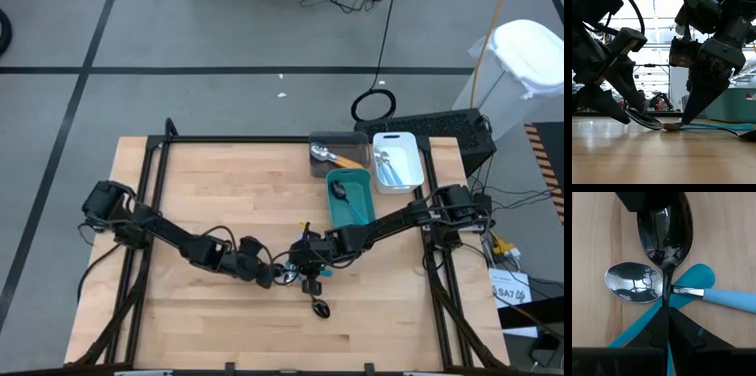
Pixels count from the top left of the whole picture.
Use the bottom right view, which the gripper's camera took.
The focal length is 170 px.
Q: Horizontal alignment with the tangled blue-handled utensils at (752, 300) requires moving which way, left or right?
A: To reach the tangled blue-handled utensils at (752, 300), the hand has to go right.
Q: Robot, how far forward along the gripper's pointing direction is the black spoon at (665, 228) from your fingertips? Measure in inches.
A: The approach depth from the fingertips to the black spoon at (665, 228) is about 1.0 in.
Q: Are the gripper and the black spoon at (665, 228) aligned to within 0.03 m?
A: Nope.
